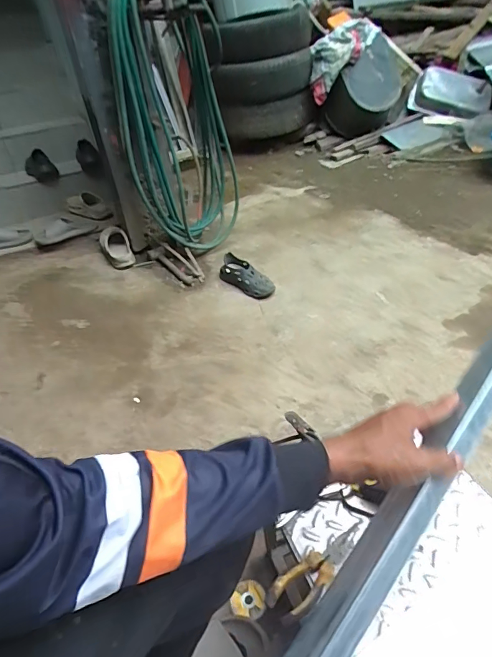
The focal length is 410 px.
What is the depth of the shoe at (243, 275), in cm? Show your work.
Edge pixels: (223, 263), (273, 294)
Real size across the line of sight ≈ 23.5 cm
Size in the image = √((273 - 223)² + (294 - 263)²) = 59 px
Depth = focal length · real size / size in the image = 410 · 23.5 / 59 = 163.3 cm
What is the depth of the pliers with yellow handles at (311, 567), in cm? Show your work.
Edge pixels: (358, 525), (282, 620)
Real size across the line of sight ≈ 15.8 cm
Size in the image = √((358 - 282)² + (620 - 525)²) = 122 px
Depth = focal length · real size / size in the image = 410 · 15.8 / 122 = 53.1 cm
